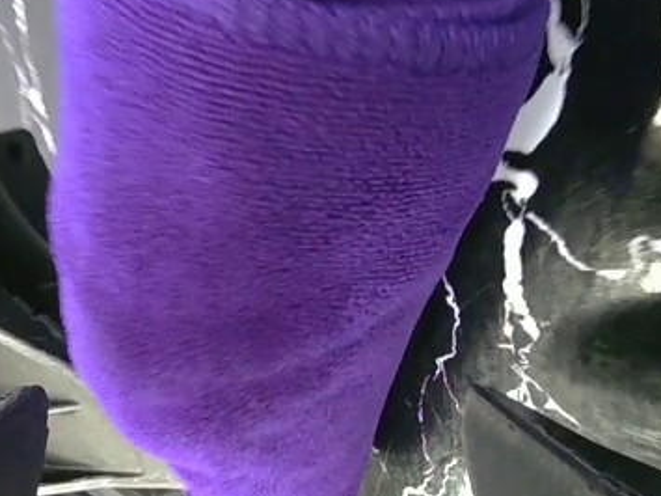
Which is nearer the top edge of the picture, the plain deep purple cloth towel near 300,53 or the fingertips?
the plain deep purple cloth towel near 300,53
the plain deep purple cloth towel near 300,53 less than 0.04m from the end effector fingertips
no
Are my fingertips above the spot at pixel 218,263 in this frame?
no
